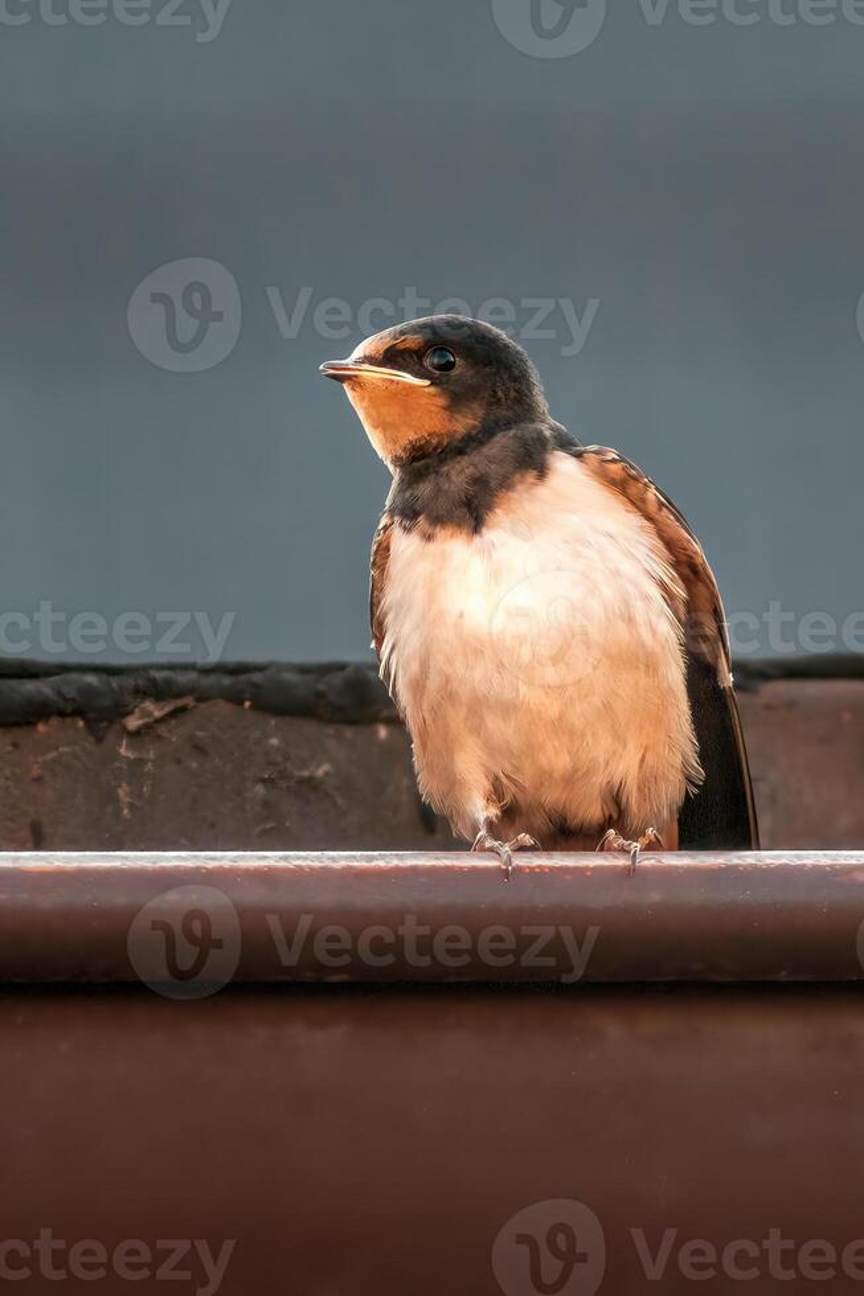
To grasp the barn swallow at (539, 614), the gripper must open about 6.1 cm.
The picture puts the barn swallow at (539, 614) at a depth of 47.8 cm.
